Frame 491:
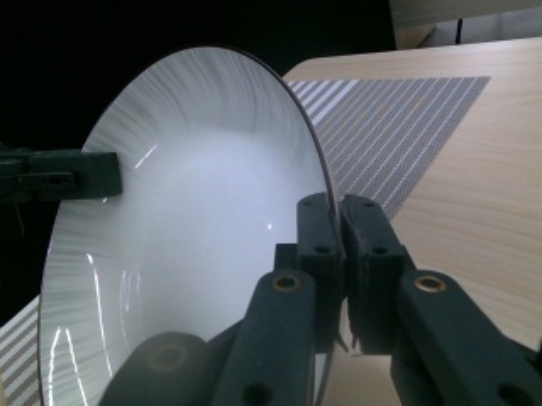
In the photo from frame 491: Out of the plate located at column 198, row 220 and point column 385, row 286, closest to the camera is point column 385, row 286.
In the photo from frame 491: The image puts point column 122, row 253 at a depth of 20 cm.
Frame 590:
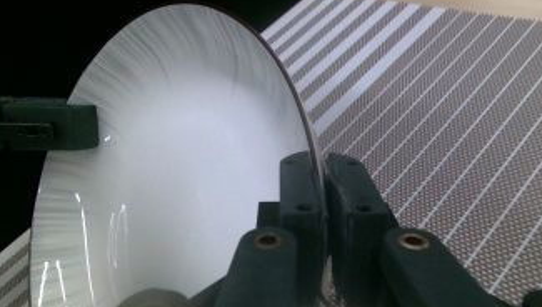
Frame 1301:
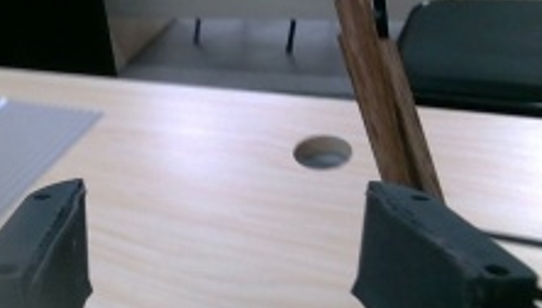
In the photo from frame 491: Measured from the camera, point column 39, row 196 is 19 cm away.
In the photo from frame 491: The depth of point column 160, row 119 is 19 cm.
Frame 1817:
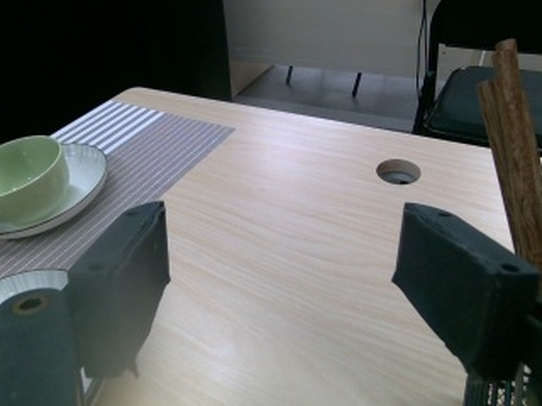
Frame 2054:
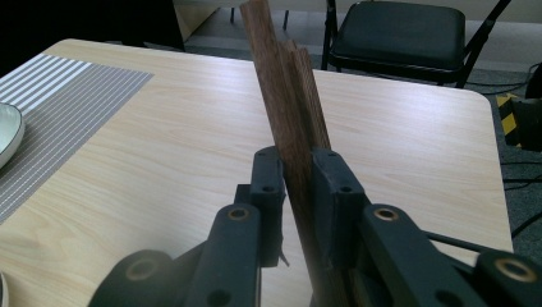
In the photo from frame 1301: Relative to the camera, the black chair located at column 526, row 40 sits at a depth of 106 cm.
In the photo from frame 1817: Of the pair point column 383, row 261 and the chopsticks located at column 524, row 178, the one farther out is point column 383, row 261.
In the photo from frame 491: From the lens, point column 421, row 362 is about 6 cm away.
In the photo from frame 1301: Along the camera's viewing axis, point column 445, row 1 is 122 cm out.
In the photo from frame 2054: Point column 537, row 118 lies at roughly 108 cm from the camera.
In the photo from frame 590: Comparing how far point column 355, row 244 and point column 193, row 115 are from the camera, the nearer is point column 355, row 244.
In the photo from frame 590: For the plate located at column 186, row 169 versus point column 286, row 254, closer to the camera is point column 286, row 254.
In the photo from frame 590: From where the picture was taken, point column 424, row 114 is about 21 cm away.
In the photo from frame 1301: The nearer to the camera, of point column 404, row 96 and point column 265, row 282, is point column 404, row 96.
